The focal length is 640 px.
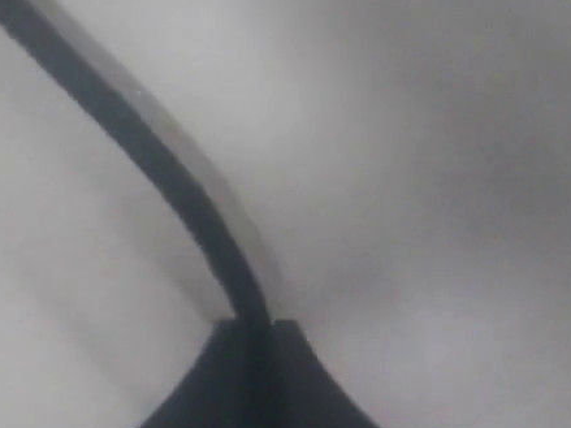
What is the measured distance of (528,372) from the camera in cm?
13.7

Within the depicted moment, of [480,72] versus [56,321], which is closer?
[480,72]

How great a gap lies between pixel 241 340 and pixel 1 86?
0.076m

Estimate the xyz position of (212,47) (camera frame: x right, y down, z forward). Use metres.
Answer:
(-0.014, -0.033, 0.125)

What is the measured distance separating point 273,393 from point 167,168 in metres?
0.055

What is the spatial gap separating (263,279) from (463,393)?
49mm

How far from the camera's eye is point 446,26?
119 mm

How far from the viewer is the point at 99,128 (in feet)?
0.437

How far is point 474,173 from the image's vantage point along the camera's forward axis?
0.414 feet

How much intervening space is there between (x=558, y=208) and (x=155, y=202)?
0.267ft

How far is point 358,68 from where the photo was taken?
0.403 feet

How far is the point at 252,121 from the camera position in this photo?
128mm

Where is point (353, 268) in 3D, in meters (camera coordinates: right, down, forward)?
(0.014, 0.011, 0.135)

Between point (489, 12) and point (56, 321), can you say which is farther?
point (56, 321)

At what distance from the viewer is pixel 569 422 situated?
138mm

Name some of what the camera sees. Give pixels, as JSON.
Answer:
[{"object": "strand", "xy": [156, 172]}]

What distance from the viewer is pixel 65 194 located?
0.455 ft
